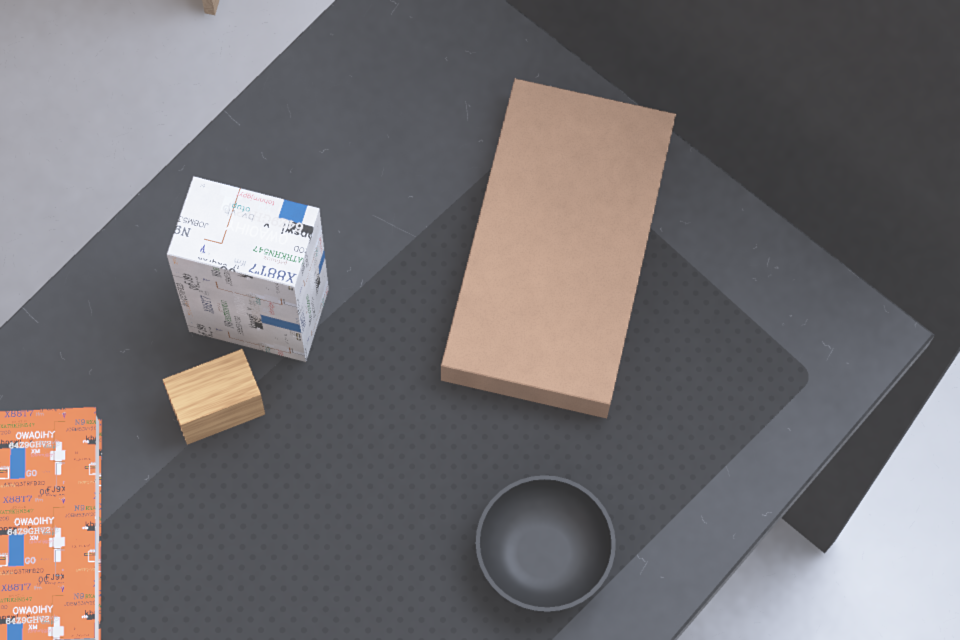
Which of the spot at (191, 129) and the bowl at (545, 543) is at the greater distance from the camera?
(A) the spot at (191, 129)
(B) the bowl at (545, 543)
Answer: A
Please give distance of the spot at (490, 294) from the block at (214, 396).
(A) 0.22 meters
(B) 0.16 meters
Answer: A
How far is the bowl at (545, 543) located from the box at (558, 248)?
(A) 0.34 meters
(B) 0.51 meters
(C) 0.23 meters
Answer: C
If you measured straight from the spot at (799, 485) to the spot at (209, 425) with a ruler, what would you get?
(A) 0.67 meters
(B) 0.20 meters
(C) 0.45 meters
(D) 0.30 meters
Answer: C
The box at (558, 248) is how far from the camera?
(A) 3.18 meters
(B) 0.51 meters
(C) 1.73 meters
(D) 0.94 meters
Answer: C
